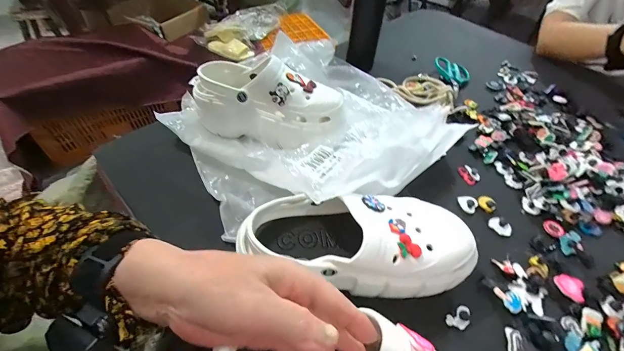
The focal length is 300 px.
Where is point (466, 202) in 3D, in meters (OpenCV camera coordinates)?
(0.226, 0.040, 0.442)

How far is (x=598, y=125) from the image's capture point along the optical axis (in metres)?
0.58

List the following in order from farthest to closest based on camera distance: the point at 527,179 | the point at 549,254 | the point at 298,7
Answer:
the point at 298,7
the point at 527,179
the point at 549,254

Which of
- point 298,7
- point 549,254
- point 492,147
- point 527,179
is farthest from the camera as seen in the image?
point 298,7

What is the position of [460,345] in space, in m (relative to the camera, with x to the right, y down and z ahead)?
(0.159, 0.182, 0.323)

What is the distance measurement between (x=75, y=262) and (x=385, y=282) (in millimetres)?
269

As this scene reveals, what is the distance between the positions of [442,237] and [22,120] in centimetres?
187.7

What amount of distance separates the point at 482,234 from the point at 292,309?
337 mm

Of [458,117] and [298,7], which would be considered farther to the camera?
[298,7]

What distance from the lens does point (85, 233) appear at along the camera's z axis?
0.23 metres

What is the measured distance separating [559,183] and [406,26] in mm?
586

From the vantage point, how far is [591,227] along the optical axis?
42.4cm

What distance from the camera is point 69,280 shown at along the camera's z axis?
220mm

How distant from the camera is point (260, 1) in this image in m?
1.81

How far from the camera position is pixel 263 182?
0.42 m

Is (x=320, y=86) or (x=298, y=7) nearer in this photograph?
(x=320, y=86)

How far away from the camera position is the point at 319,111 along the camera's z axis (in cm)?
45.7

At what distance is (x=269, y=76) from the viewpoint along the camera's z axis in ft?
1.44

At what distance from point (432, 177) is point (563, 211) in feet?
0.60

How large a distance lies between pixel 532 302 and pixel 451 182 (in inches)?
7.53

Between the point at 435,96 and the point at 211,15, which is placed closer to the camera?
the point at 435,96

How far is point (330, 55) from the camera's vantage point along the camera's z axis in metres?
0.62

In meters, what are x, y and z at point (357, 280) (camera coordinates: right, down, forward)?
(0.047, 0.109, 0.311)
